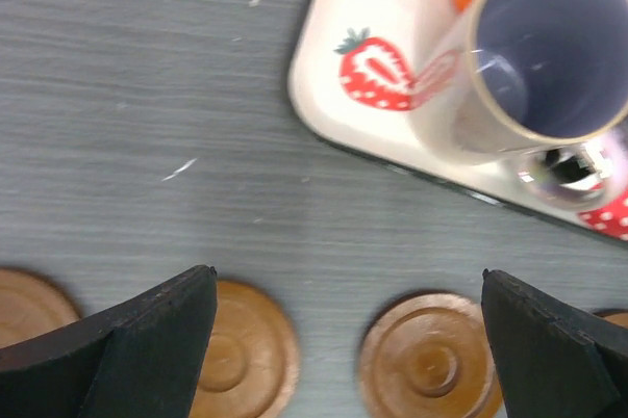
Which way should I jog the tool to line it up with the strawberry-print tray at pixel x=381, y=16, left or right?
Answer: From what I can see, right.
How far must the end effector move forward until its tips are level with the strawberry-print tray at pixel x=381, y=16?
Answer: That'd be 22.7 centimeters.
